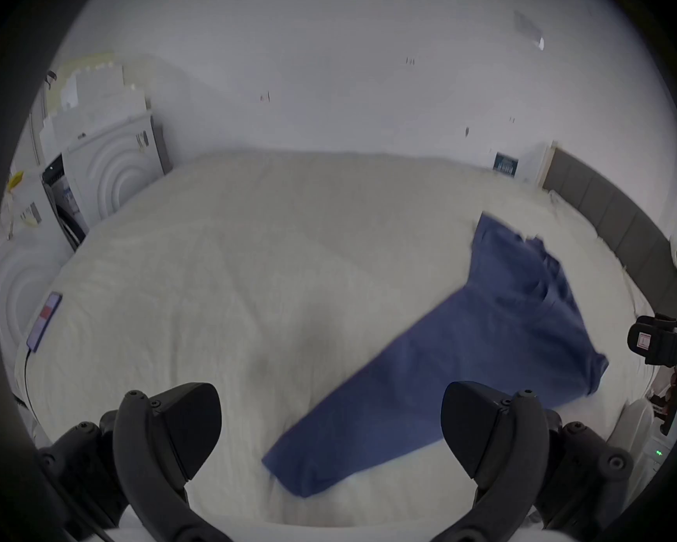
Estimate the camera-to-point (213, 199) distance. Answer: 0.490 meters
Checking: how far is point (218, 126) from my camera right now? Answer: 0.846 meters
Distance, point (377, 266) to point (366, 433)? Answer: 0.238 meters
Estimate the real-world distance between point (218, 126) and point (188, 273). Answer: 0.972 meters
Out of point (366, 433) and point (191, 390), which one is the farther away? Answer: Point (366, 433)
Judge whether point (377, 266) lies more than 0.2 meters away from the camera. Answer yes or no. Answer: Yes
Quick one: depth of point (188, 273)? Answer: 0.310 meters
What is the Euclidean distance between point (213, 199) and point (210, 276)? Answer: 0.289 meters
